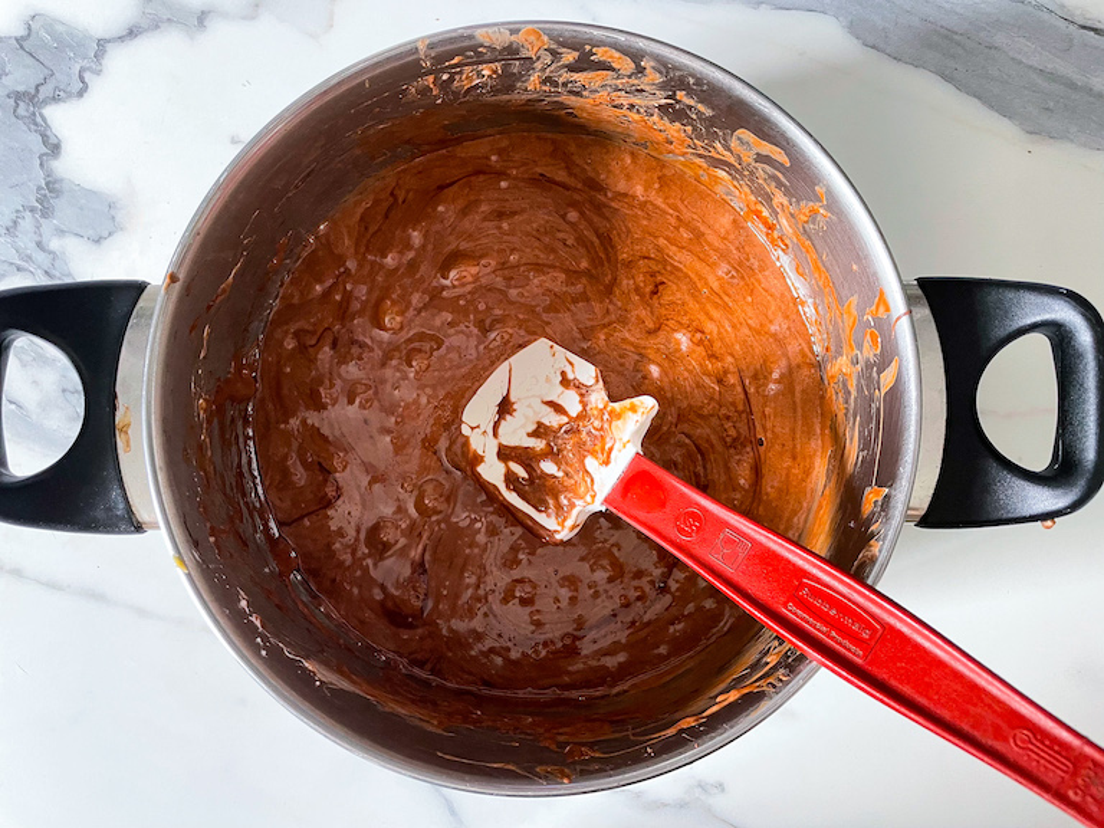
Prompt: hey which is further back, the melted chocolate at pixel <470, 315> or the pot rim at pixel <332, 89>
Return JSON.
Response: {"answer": "melted chocolate"}

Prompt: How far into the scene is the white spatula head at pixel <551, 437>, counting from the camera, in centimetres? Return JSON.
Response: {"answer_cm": 36.4}

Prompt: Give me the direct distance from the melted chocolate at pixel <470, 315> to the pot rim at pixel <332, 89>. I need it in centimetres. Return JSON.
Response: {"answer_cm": 9.6}

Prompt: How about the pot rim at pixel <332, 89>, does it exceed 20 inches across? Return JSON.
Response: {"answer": false}

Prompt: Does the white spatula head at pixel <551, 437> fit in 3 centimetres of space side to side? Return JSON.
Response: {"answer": false}

